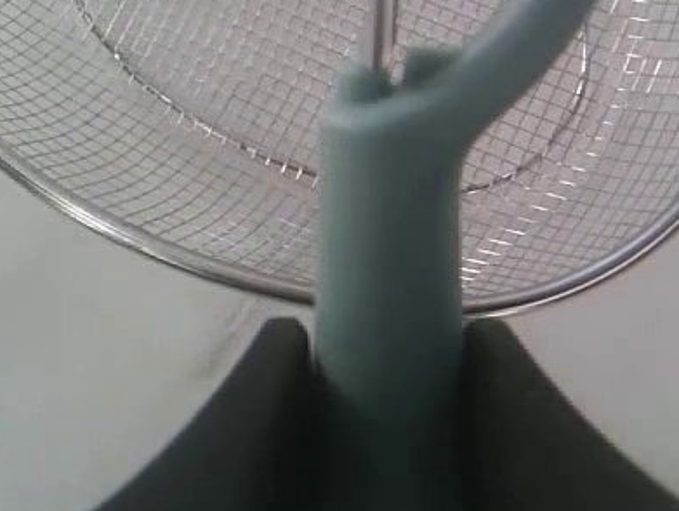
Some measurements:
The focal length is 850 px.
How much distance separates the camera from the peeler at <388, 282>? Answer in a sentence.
Measured from the camera, the peeler at <388, 282> is 4.0 inches away.
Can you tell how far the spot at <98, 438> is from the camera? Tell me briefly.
The spot at <98, 438> is at a depth of 12.7 inches.
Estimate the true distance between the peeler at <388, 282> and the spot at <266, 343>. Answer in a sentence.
The vector from the peeler at <388, 282> to the spot at <266, 343> has a length of 0.8 inches.
